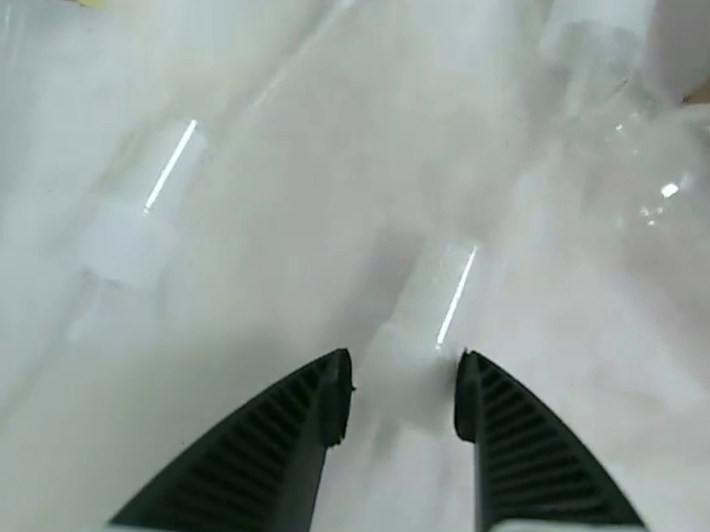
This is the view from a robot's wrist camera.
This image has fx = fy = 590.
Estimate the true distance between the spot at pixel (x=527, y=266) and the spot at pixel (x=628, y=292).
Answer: ~2.7 centimeters
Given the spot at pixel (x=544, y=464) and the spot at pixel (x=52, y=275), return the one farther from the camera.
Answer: the spot at pixel (x=52, y=275)
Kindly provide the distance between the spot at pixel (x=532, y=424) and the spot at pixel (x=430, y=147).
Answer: ~8.5 centimeters
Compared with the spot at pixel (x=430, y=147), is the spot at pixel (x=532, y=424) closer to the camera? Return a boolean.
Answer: true
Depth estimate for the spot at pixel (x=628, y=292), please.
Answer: ~15.6 centimeters
